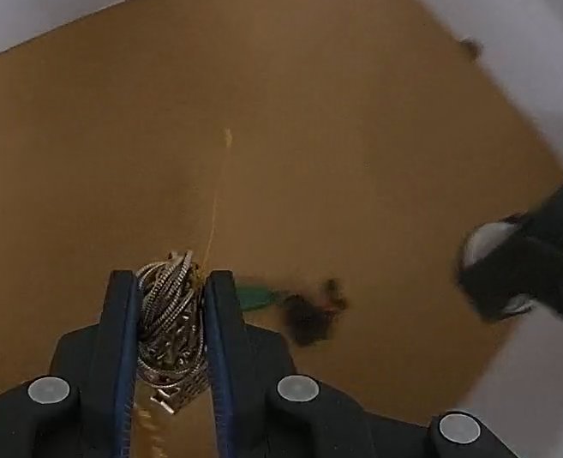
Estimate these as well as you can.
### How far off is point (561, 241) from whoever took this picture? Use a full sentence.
Point (561, 241) sits 15.1 cm from the camera.

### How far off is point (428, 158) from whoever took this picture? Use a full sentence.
Point (428, 158) sits 31.6 cm from the camera.

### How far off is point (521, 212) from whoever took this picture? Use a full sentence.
Point (521, 212) sits 33.4 cm from the camera.

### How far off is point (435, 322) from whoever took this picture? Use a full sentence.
Point (435, 322) sits 27.6 cm from the camera.

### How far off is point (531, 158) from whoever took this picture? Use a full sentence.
Point (531, 158) sits 36.0 cm from the camera.

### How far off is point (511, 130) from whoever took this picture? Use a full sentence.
Point (511, 130) sits 36.1 cm from the camera.

